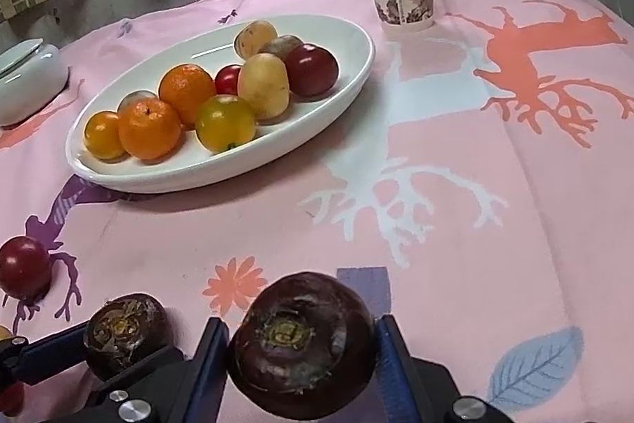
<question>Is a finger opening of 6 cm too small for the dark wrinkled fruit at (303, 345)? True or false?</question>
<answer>false</answer>
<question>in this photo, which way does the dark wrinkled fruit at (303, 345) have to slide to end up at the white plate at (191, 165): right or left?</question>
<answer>left</answer>
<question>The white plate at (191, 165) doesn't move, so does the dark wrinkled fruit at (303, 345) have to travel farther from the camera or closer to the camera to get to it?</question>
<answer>farther</answer>
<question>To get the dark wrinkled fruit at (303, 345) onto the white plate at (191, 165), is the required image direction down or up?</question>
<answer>up</answer>
